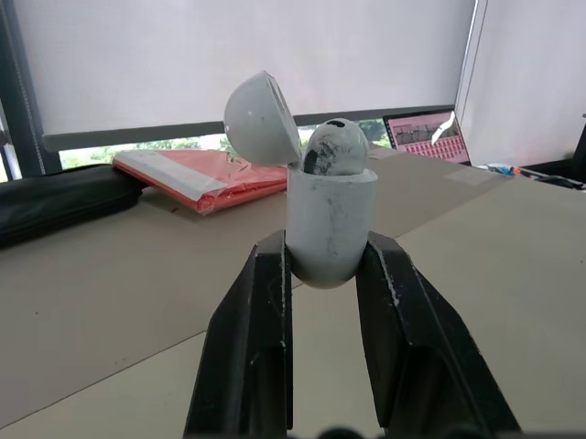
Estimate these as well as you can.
Looking through the camera, the lid at x=261, y=113 is about 78 millimetres away.
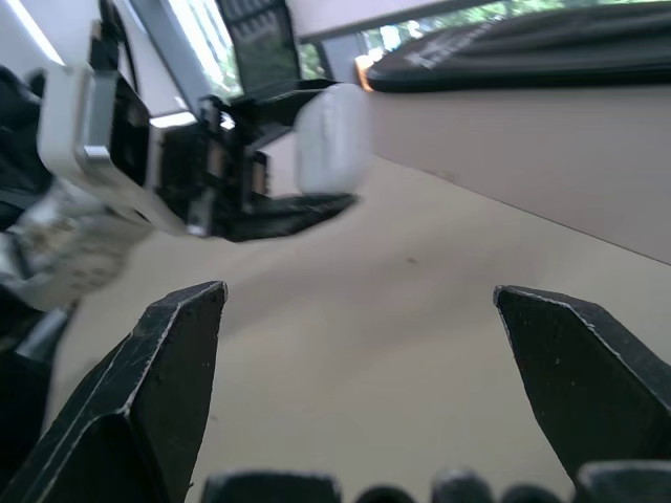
Looking through the camera, the spot at pixel x=259, y=94 is about 226 millimetres away.
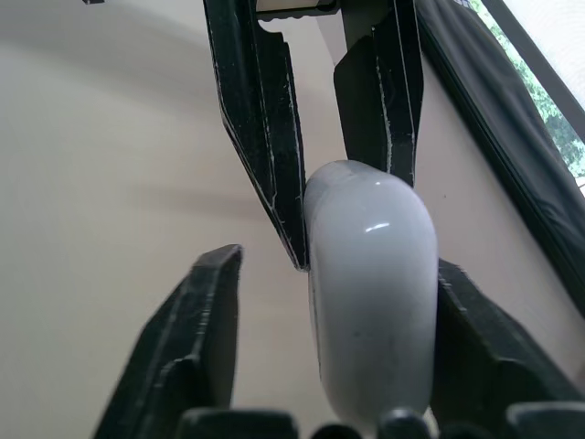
Looking through the camera, the spot at pixel x=398, y=106 is about 91 millimetres away.
